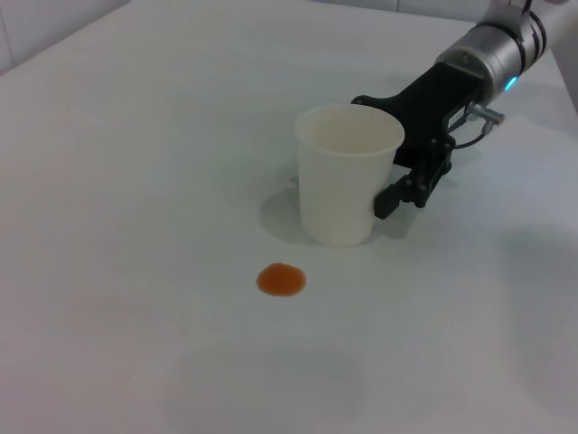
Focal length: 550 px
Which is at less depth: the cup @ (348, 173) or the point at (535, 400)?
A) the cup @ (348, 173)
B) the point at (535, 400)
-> B
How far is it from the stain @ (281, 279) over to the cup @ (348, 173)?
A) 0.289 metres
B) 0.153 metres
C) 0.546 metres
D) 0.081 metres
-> D
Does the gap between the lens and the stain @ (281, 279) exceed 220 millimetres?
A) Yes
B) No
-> A
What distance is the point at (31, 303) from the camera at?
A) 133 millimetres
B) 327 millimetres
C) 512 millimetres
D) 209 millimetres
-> B
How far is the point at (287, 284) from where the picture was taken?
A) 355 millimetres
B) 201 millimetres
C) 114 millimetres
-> A
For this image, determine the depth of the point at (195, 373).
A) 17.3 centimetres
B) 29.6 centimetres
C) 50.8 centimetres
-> B
